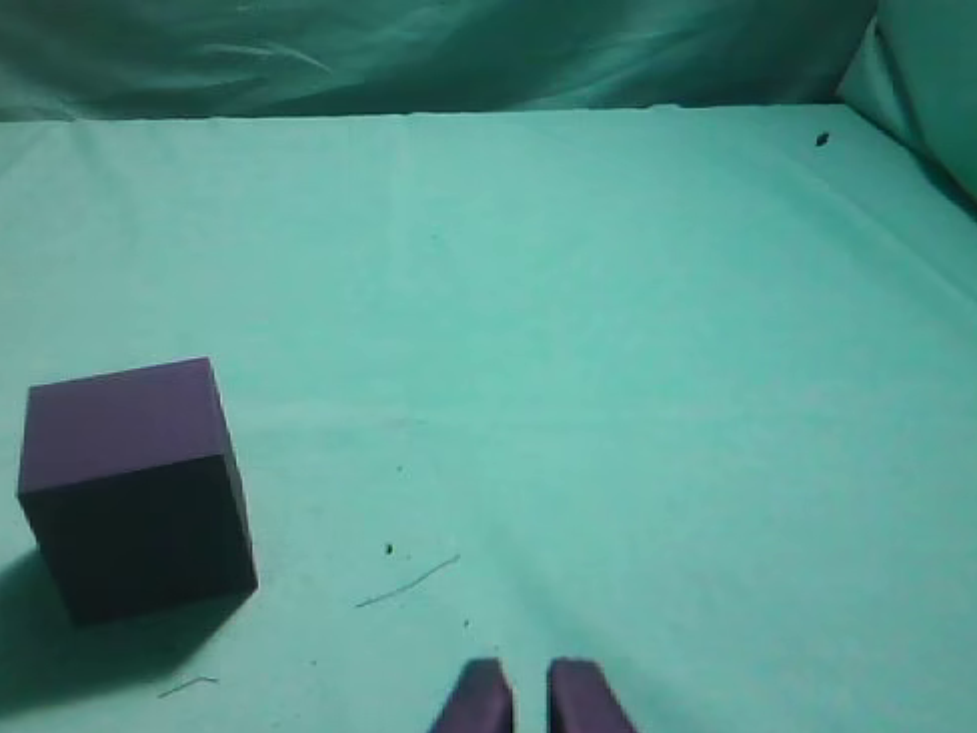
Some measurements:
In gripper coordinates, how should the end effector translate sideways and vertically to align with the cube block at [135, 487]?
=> left 106 millimeters / down 53 millimeters
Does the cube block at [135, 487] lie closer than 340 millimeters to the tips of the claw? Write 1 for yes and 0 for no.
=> 1
